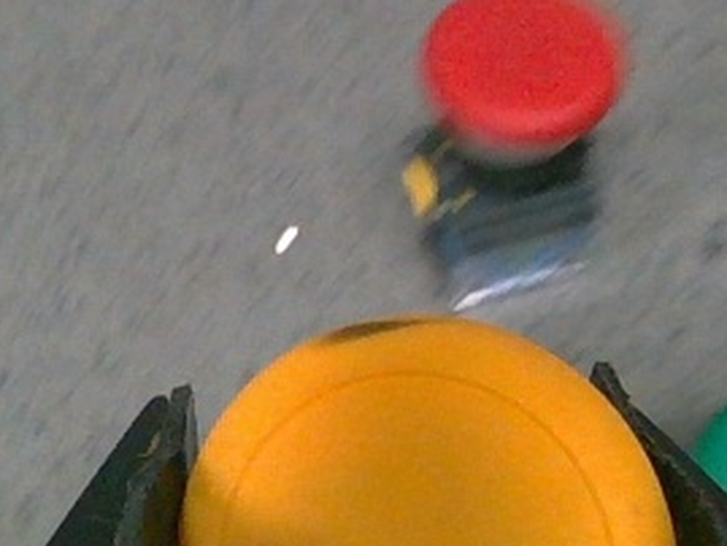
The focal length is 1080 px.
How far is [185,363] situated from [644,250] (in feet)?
0.371

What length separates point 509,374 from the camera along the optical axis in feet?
0.272

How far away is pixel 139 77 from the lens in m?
0.298

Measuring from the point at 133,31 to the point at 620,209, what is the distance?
14.5 cm

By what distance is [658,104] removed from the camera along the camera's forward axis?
0.285 metres

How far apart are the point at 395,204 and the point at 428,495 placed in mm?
197

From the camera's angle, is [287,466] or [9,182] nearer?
[287,466]

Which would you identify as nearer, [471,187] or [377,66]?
[471,187]

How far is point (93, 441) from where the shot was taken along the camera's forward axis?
0.815 feet

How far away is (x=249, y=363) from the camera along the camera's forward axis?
0.256 meters

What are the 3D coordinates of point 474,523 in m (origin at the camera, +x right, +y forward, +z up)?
(0.008, 0.079, -0.018)

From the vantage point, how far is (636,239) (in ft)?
0.874

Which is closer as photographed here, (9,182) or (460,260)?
(460,260)

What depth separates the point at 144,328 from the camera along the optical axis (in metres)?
0.262

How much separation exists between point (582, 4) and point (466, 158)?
37 millimetres

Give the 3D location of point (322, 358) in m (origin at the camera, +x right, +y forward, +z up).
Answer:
(-0.003, 0.085, -0.006)

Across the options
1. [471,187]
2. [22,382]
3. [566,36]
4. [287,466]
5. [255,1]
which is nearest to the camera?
[287,466]

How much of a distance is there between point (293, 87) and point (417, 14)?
42mm

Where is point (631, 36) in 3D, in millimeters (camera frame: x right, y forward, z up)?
(72, 296, 65)

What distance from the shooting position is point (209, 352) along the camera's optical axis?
10.15 inches

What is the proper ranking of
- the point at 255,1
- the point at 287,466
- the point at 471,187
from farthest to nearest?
1. the point at 255,1
2. the point at 471,187
3. the point at 287,466

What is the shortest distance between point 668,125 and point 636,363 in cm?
6.8

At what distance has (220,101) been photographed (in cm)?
29.2
